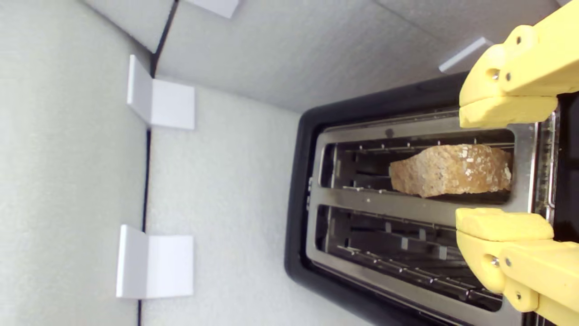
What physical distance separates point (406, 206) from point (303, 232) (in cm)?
15.9

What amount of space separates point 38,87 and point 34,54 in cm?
3.3

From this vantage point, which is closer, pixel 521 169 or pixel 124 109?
pixel 521 169

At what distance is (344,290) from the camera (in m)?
0.36

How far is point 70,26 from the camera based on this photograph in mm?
362

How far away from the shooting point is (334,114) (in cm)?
40.1

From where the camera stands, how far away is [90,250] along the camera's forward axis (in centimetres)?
32.1

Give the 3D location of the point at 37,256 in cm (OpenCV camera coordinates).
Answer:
(-19.2, 6.8, 26.6)

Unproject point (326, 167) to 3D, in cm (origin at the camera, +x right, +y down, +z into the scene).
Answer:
(5.7, -0.3, 40.8)

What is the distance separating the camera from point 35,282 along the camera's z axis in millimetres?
258

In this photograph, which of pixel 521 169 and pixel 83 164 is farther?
pixel 83 164

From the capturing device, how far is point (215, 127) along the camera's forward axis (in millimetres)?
528

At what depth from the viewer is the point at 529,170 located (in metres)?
0.21

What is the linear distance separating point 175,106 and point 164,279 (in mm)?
245

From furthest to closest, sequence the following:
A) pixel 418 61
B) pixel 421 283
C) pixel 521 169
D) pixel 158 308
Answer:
pixel 418 61, pixel 158 308, pixel 421 283, pixel 521 169

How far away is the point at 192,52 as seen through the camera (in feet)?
1.57

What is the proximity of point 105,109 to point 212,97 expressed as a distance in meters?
0.19

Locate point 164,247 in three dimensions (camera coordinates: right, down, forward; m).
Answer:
(-0.144, 0.097, 0.422)

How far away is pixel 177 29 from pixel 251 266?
1.093 feet

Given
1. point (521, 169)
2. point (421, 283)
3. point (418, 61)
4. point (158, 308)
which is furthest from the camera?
point (418, 61)

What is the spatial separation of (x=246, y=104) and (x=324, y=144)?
215 millimetres

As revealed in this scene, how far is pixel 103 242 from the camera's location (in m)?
0.34

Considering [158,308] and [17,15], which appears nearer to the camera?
[17,15]
